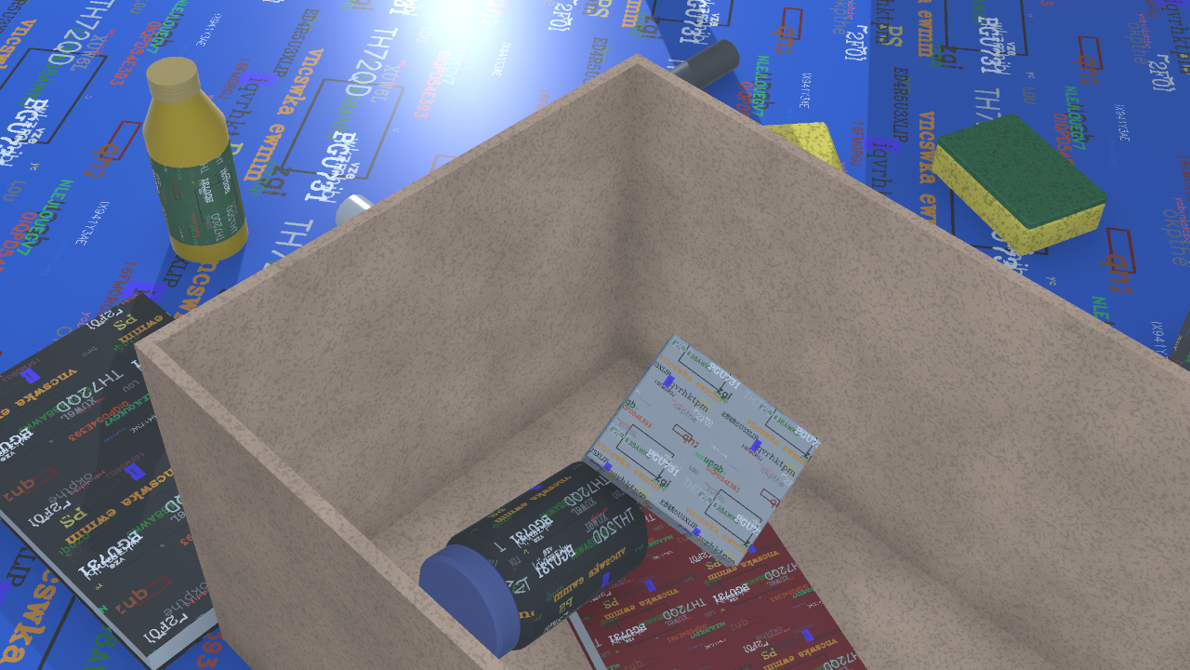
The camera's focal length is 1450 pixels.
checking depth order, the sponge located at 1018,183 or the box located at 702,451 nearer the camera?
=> box
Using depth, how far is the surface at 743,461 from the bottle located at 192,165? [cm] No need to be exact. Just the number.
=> 41
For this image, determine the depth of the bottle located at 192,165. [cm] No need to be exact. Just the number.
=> 90
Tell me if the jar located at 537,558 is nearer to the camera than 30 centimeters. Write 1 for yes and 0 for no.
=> 0
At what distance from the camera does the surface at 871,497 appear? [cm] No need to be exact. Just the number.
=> 78
